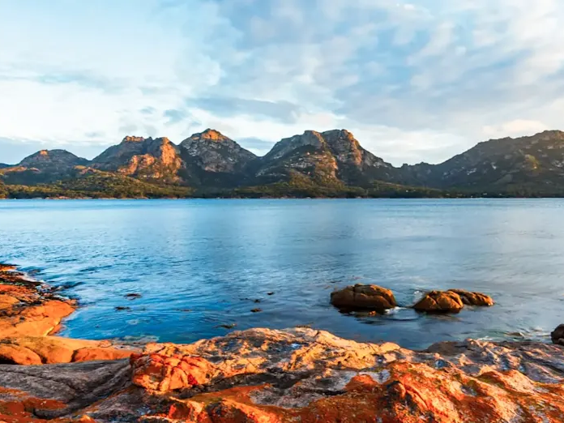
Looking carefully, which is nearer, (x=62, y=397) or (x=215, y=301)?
(x=62, y=397)

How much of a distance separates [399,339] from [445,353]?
6.72 meters

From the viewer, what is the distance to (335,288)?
39.0m

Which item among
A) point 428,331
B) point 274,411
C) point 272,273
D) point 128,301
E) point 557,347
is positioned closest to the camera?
point 274,411

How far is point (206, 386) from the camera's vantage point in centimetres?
1004

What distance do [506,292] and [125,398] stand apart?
3829cm

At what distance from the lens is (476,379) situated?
34.3 ft

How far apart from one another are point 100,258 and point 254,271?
23.3 m

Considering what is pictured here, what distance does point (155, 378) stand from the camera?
9.31 m

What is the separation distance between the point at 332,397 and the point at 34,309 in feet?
83.0

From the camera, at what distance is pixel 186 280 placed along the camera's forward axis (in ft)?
134

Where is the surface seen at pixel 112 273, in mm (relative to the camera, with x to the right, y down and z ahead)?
(-19545, 7221, 43412)

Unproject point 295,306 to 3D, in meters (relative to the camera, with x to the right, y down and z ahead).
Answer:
(0.89, 7.63, 32.22)

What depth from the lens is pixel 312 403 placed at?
337 inches

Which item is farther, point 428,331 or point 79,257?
point 79,257

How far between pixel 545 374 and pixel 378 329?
12094 millimetres

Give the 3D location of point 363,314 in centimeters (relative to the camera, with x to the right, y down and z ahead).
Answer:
(574, 756, 3044)

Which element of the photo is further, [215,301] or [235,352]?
[215,301]

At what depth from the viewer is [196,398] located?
8513 mm

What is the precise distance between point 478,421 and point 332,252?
54.8m

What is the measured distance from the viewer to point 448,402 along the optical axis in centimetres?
876

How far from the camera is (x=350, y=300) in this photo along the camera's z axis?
3237 cm

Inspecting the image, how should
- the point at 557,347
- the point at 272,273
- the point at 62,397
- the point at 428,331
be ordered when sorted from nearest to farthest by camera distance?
the point at 62,397 < the point at 557,347 < the point at 428,331 < the point at 272,273
